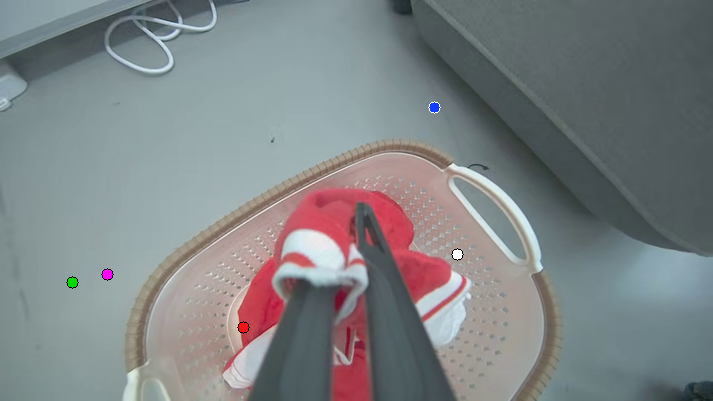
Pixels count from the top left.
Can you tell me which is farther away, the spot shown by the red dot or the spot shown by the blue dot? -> The spot shown by the blue dot, by depth.
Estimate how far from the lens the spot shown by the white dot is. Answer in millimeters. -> Its depth is about 299 millimetres.
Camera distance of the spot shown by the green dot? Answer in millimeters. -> 314 millimetres.
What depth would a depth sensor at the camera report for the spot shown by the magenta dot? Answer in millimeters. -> It's roughly 322 millimetres from the lens.
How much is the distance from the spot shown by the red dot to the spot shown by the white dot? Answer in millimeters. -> Somewhere around 239 millimetres.
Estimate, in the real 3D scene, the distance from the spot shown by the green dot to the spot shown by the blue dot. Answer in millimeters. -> roughly 571 millimetres
